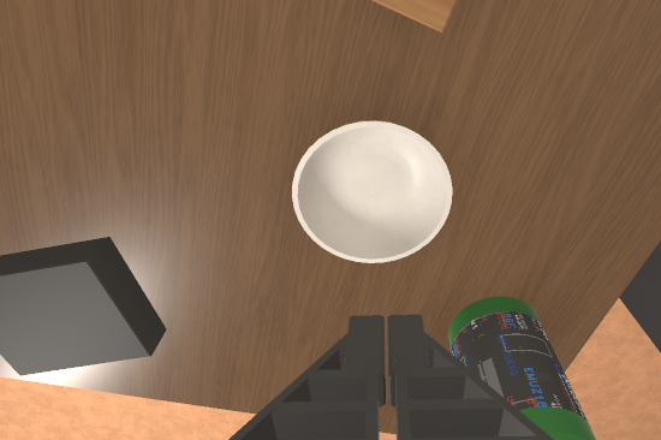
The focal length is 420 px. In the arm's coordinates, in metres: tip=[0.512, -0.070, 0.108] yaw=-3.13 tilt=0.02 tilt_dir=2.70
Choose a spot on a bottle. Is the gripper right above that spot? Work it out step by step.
Bottle: pixel (524, 370)
Spot straight below the gripper: (378, 139)
Gap right in the image ≈ 0.082 m
Gap up in the image ≈ -0.122 m
Image right, in the arm's axes = (cos(yaw), sin(yaw)) = (cos(-3.13), sin(-3.13)) = (-1.000, -0.012)
Image up, in the arm's axes = (-sin(yaw), cos(yaw)) = (0.012, -1.000)
Move = gap right × image right + gap up × image up = 0.082 × (-1.000, -0.012) + (-0.122) × (0.012, -1.000) = (-0.083, 0.121) m
Goal = tip + move = (0.512, -0.070) + (-0.083, 0.121) = (0.429, 0.051) m
Distance to move = √((-0.083)² + 0.121²) = 0.147 m
Lined up (within 0.02 m)? 0.147 ≥ 0.02, so no
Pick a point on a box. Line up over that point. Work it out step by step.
Box: pixel (73, 308)
Spot straight below the gripper: (378, 139)
Gap right in the image ≈ -0.193 m
Gap up in the image ≈ -0.100 m
Image right, in the arm's axes = (cos(yaw), sin(yaw)) = (cos(-3.13), sin(-3.13)) = (-1.000, -0.012)
Image up, in the arm's axes = (-sin(yaw), cos(yaw)) = (0.012, -1.000)
Move = gap right × image right + gap up × image up = -0.193 × (-1.000, -0.012) + (-0.100) × (0.012, -1.000) = (0.192, 0.102) m
Goal = tip + move = (0.512, -0.070) + (0.192, 0.102) = (0.704, 0.032) m
Distance to move = √(0.192² + 0.102²) = 0.217 m
Lined up before moving (within 0.02 m)? 0.217 ≥ 0.02, so no
